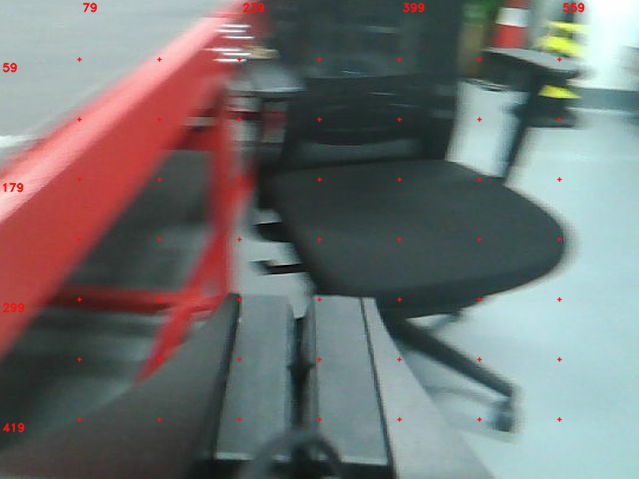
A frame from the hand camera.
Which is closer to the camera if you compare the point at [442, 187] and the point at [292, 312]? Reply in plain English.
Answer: The point at [292, 312] sits closer.
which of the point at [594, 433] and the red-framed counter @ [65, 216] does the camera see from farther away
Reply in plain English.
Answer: That's the point at [594, 433].
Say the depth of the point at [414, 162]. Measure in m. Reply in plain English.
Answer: Its depth is about 1.36 metres.
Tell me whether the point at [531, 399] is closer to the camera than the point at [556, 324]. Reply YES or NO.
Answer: YES
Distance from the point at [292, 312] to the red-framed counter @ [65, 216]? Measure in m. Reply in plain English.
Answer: About 0.34 metres.
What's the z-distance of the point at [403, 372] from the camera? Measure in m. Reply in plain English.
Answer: It's 0.10 metres away.
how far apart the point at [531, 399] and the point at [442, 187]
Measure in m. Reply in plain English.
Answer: Just about 0.51 metres.
